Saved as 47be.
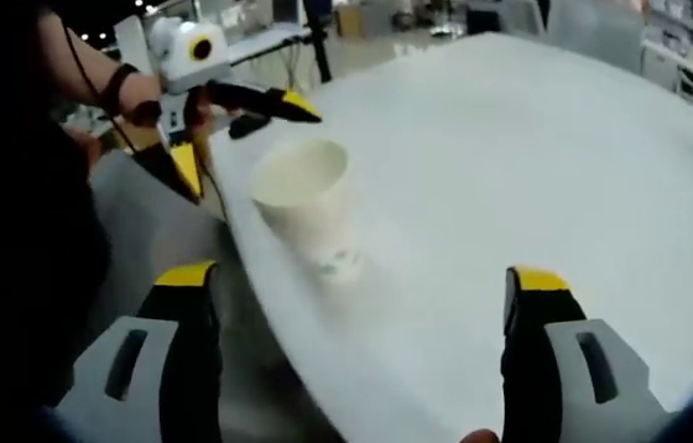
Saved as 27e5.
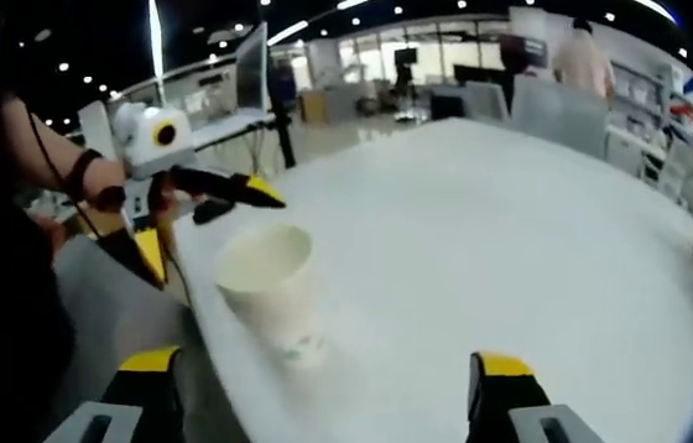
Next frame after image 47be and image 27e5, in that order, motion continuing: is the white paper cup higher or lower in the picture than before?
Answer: Lower.
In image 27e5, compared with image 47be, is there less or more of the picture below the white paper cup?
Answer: Less.
